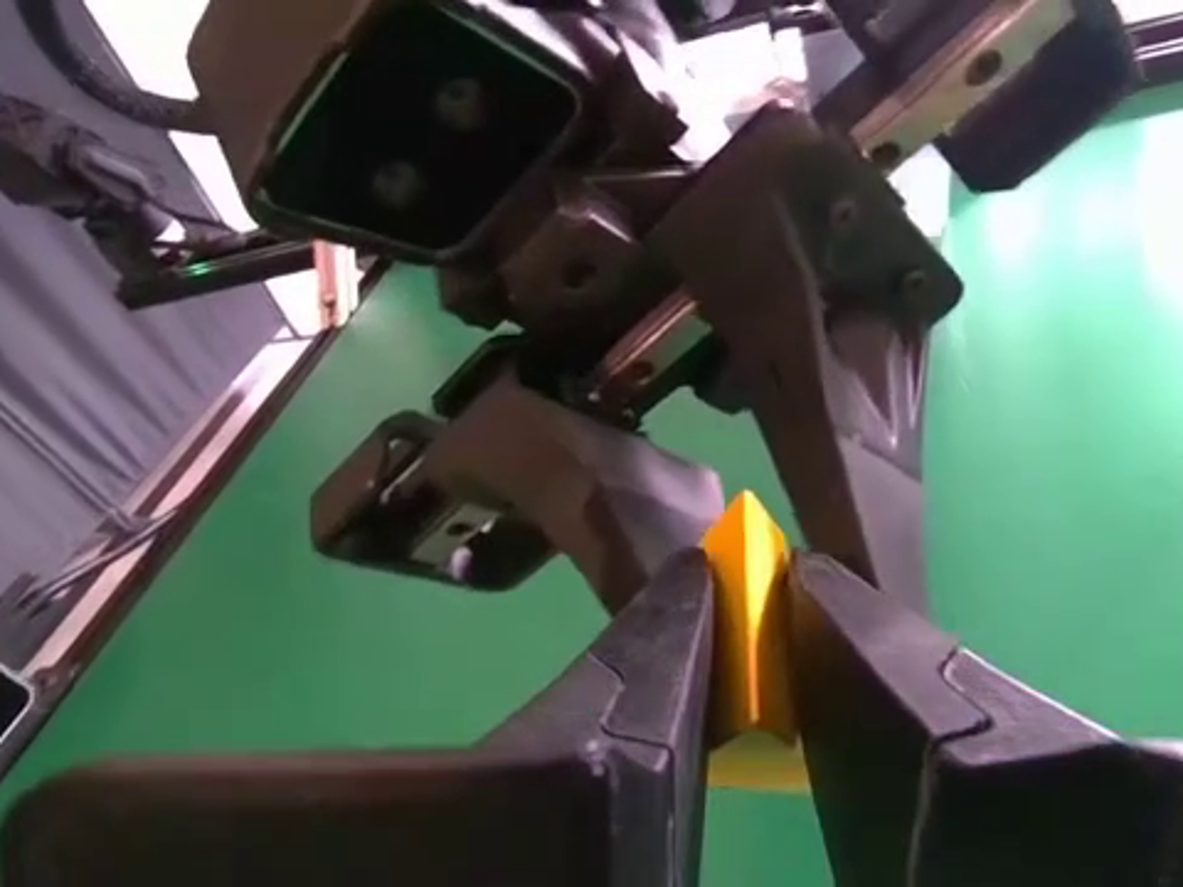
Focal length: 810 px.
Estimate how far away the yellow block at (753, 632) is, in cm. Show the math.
Physical span ~ 3.6 cm
Opposite edges: (749, 493), (759, 786)
Span in the image = sqrt((759 - 749)**2 + (786 - 493)**2) = 293 px
Depth = focal length * physical span / span in the image = 810 * 3.6 / 293 = 10.0 cm
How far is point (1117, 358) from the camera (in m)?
0.34
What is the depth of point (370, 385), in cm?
49.0
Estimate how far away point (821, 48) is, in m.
0.53
